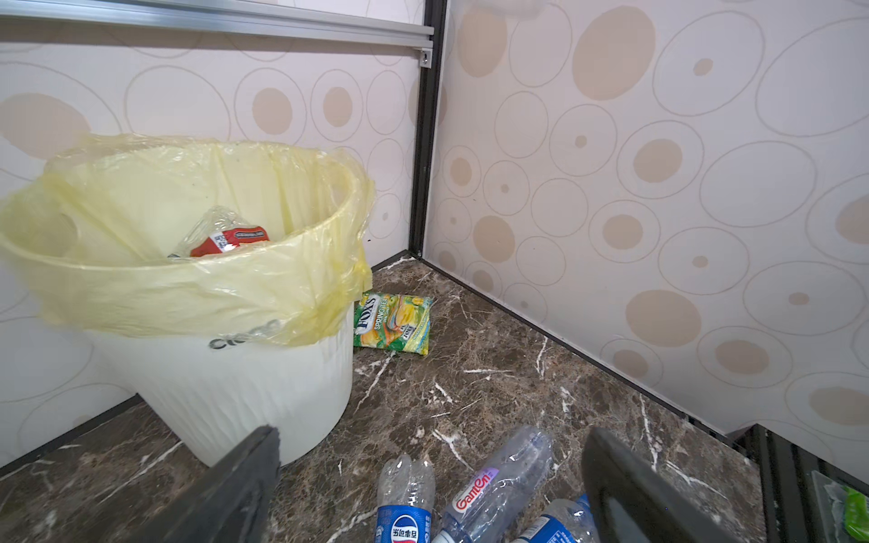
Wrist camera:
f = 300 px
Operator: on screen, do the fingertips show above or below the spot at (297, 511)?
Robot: Above.
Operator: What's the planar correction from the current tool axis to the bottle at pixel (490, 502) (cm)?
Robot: 6.5 centimetres right, 26.4 centimetres down.
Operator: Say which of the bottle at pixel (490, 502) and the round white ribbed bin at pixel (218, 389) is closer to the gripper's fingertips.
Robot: The round white ribbed bin.
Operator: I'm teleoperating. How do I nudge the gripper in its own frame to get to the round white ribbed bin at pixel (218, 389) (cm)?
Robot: 17.9 centimetres left, 11.3 centimetres down, 13.1 centimetres forward.
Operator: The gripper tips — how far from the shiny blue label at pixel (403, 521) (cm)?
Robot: 27.2 centimetres.
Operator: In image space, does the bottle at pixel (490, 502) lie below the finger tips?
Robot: Yes.
